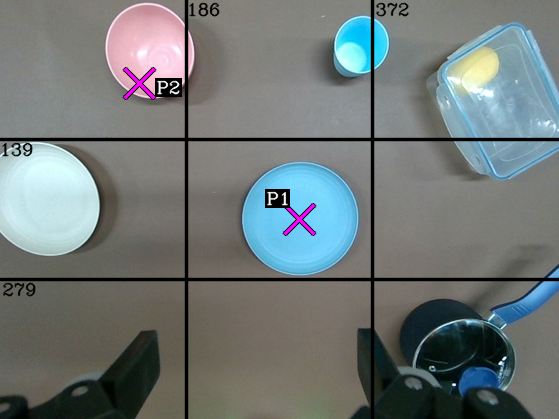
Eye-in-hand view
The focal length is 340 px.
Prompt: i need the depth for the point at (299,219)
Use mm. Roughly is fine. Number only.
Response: 600

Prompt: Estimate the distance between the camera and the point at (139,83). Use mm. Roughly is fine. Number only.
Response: 543

